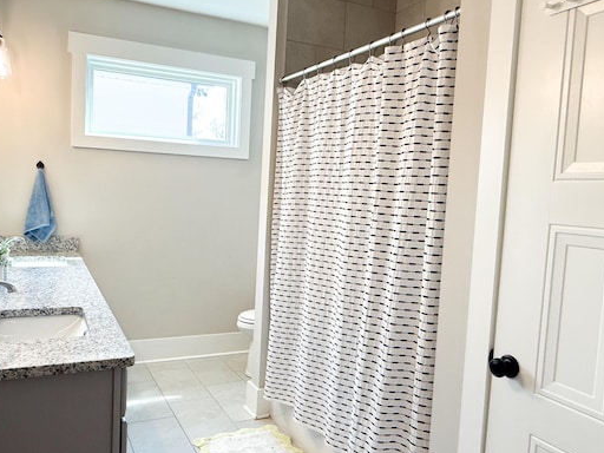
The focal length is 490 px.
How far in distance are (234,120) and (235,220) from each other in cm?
75

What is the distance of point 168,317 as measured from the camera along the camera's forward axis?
3589mm

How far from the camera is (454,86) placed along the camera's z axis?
1.56 meters

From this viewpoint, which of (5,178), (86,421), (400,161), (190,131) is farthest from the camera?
(190,131)

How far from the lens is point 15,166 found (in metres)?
3.03

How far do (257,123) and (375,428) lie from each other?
252 cm

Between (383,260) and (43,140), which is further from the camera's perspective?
(43,140)

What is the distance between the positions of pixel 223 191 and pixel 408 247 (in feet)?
7.22

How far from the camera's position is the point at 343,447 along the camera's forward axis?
2.08m

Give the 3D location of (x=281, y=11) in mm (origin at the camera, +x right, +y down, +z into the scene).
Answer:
(-112, -1151, 2633)

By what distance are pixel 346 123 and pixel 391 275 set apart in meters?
0.74

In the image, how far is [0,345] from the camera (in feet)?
4.83

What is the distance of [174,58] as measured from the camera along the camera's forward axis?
133 inches

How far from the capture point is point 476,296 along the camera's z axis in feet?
4.63

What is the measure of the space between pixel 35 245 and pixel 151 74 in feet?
4.58

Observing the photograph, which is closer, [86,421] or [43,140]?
[86,421]

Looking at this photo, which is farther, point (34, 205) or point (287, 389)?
point (34, 205)

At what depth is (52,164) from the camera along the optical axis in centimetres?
313

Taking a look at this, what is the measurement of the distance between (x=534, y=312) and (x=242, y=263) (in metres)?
2.74

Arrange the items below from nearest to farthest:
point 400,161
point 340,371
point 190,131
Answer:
1. point 400,161
2. point 340,371
3. point 190,131

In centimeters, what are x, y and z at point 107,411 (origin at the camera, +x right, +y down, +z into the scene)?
(-57, 54, 142)

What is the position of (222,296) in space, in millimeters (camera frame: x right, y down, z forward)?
(-614, 541, 3757)

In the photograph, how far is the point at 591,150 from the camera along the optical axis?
1.16 meters
